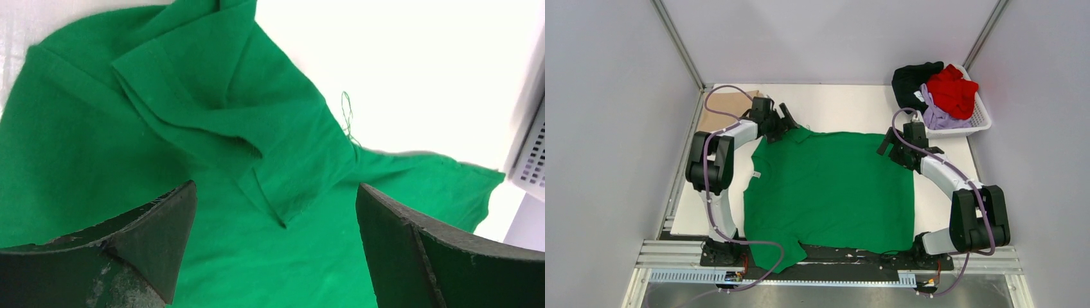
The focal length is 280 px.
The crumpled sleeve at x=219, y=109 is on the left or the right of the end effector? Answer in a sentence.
Horizontally, the crumpled sleeve at x=219, y=109 is offset from the gripper to the left.
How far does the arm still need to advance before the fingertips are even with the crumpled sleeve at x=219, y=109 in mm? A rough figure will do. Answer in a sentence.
Counting only the direction the gripper points, the crumpled sleeve at x=219, y=109 is ahead of the jaw tips by 34 millimeters.
